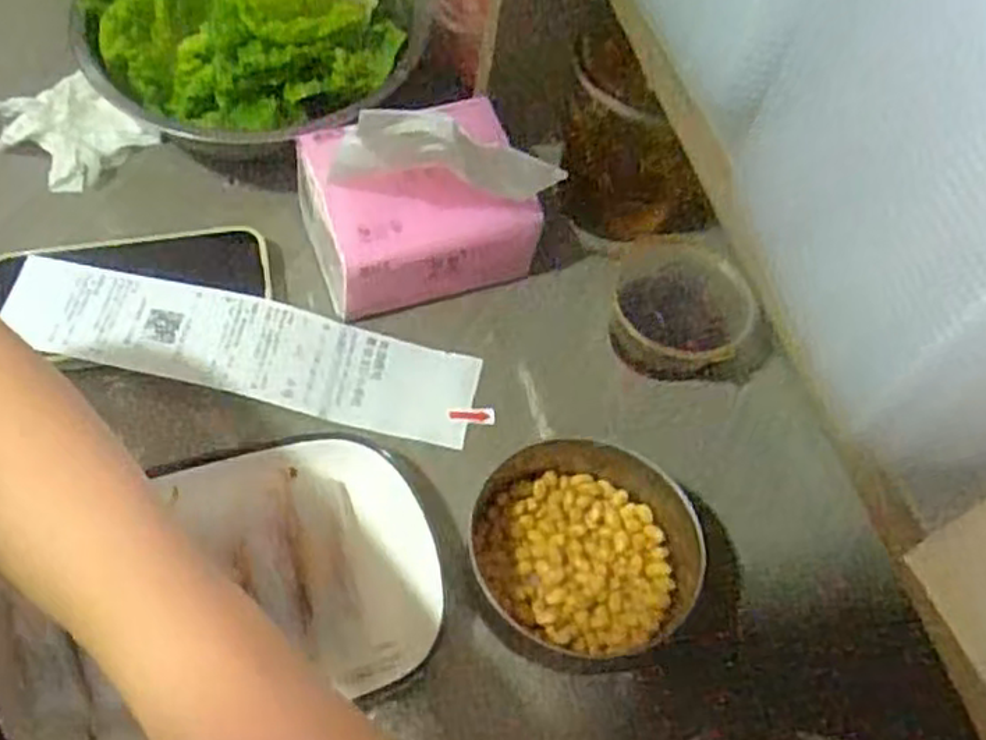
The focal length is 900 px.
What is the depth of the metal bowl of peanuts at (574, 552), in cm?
40.3
